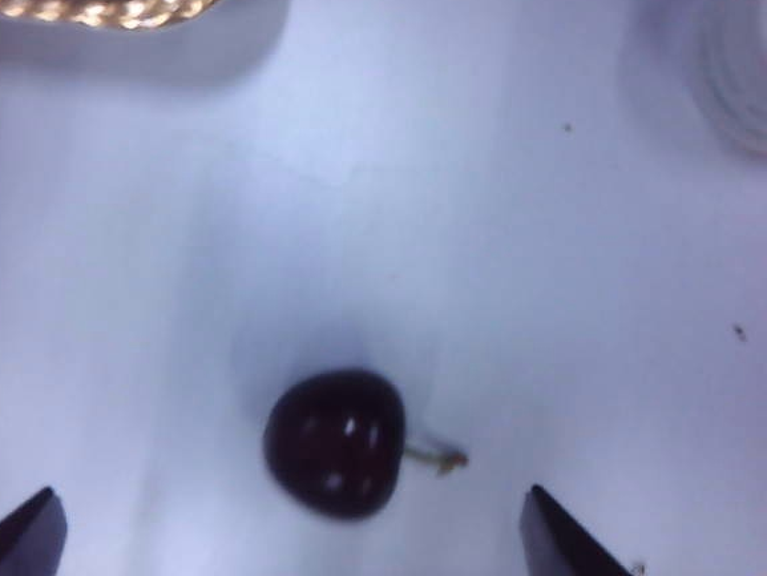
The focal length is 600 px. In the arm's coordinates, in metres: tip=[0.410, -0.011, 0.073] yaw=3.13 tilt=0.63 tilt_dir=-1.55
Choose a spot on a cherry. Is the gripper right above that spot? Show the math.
Cherry: pixel (334, 444)
Spot straight below the gripper: (305, 459)
Gap right in the picture ≈ 0.005 m
Gap up in the picture ≈ 0.003 m
Picture right, in the arm's axes = (cos(yaw), sin(yaw)) = (cos(3.13), sin(3.13)) = (-1.000, 0.012)
Picture up, in the arm's axes = (-sin(yaw), cos(yaw)) = (-0.012, -1.000)
Move = gap right × picture right + gap up × picture up = 0.005 × (-1.000, 0.012) + 0.003 × (-0.012, -1.000) = (-0.005, -0.003) m
New position = tip + move = (0.410, -0.011) + (-0.005, -0.003) = (0.405, -0.014) m
Length of the move = √((-0.005)² + (-0.003)²) = 0.006 m
Lined up (within 0.02 m)? 0.006 < 0.02, so yes
